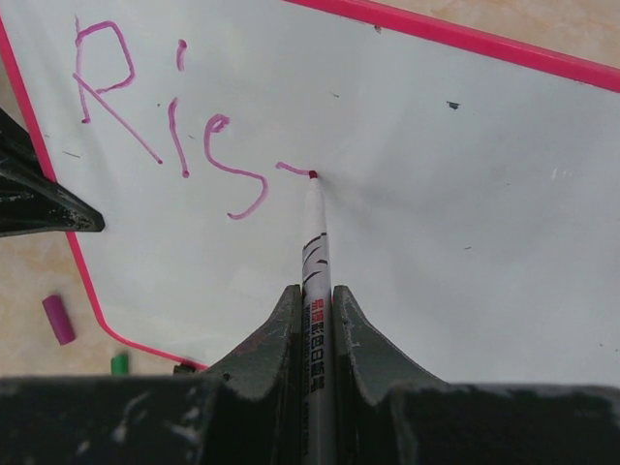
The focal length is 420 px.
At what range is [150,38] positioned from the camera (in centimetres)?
16.2

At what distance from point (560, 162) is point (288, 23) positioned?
0.109 metres

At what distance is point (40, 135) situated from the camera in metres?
0.212

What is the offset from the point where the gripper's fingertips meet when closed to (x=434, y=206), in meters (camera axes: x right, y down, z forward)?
(0.048, -0.032, 0.027)

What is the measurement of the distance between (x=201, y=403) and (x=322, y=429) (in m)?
0.063

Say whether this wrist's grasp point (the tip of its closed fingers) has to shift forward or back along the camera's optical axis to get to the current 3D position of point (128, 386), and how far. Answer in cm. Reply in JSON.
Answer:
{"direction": "back", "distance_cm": 11.4}

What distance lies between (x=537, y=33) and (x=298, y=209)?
30.0cm

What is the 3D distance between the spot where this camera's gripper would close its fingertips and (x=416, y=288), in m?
0.080

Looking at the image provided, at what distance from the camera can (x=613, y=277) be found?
173 mm

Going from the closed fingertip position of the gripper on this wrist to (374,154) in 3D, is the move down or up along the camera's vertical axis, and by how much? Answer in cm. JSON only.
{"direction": "up", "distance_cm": 5.3}

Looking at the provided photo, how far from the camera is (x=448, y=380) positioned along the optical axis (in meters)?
0.260

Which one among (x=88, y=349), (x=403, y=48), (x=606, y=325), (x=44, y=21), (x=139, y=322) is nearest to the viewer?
(x=403, y=48)

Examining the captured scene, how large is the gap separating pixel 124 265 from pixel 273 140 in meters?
0.148

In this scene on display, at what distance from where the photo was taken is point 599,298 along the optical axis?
183 mm

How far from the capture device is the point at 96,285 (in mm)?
292

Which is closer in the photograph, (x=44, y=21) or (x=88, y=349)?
(x=44, y=21)

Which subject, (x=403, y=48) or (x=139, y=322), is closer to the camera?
(x=403, y=48)

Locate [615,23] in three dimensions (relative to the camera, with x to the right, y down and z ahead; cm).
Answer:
(26.5, -18.1, 34.5)

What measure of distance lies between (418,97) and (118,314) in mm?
264

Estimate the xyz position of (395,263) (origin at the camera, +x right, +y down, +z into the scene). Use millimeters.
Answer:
(42, 15, 204)

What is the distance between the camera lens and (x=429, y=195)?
0.172m

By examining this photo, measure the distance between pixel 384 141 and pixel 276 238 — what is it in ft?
0.261

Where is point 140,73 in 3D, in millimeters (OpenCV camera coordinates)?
(-68, -64, 173)

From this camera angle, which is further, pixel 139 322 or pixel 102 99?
pixel 139 322

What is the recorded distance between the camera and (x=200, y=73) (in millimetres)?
166

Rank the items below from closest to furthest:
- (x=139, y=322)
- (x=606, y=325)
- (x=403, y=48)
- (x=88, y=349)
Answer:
(x=403, y=48), (x=606, y=325), (x=139, y=322), (x=88, y=349)

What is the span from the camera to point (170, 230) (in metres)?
0.233
